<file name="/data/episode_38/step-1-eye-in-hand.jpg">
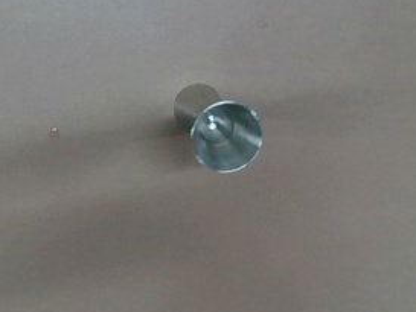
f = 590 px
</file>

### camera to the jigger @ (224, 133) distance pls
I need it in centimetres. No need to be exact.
approximately 40 cm

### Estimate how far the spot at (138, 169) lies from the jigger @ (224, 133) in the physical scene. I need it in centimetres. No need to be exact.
approximately 13 cm

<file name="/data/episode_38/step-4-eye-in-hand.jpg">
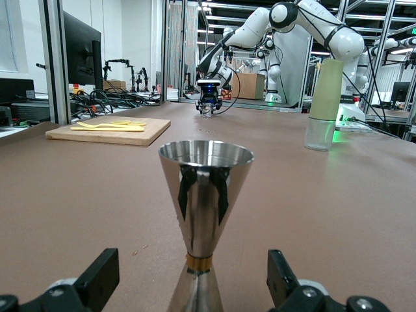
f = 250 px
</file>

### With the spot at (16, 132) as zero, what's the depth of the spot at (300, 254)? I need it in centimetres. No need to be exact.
approximately -42 cm

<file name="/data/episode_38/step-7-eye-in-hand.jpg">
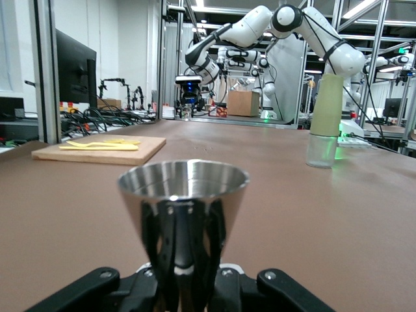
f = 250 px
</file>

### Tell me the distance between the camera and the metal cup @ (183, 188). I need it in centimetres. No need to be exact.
approximately 11 cm

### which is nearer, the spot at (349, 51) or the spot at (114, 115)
the spot at (349, 51)

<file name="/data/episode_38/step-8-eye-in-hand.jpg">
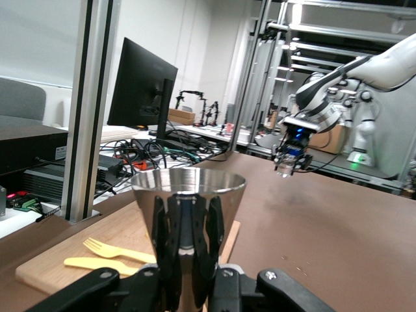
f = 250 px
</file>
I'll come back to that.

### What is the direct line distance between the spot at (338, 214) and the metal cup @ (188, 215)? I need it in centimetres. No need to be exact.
approximately 89 cm

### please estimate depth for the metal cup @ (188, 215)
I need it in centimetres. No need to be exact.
approximately 8 cm

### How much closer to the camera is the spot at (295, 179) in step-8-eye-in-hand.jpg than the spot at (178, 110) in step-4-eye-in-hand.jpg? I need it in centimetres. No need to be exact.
21 cm

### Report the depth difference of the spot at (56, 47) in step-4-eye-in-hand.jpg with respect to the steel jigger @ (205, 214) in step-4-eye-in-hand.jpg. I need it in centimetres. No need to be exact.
approximately 53 cm

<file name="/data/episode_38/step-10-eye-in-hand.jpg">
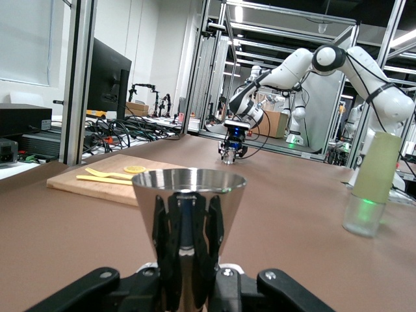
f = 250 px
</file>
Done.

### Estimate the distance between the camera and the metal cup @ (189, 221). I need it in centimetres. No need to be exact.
approximately 9 cm

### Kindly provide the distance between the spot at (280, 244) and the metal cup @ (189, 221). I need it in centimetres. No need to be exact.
approximately 41 cm

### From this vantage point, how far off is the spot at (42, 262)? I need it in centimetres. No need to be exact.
approximately 30 cm

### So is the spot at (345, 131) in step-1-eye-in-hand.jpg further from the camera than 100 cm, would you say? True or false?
false

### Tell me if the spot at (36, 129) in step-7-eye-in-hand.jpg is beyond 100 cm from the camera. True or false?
false

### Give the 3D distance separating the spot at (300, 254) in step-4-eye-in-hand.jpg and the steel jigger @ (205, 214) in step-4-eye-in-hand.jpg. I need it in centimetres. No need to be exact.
approximately 17 cm

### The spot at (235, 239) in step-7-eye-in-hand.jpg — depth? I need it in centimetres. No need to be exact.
approximately 28 cm

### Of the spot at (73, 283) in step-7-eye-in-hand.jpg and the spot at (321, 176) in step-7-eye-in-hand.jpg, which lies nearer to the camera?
the spot at (73, 283) in step-7-eye-in-hand.jpg

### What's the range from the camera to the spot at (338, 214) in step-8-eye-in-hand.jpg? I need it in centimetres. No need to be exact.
approximately 84 cm

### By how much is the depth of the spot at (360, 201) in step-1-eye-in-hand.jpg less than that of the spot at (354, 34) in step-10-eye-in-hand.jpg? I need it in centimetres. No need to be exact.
161 cm

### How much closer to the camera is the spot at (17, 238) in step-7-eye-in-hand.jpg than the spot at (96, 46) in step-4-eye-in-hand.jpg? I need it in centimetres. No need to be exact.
109 cm

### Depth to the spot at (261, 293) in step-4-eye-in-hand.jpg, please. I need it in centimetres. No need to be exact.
approximately 19 cm

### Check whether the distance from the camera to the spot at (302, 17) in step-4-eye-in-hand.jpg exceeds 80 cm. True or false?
true

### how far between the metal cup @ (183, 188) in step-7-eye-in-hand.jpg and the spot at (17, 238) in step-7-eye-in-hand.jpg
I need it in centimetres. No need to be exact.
approximately 24 cm

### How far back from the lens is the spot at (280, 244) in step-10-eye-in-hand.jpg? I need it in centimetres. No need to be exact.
approximately 45 cm

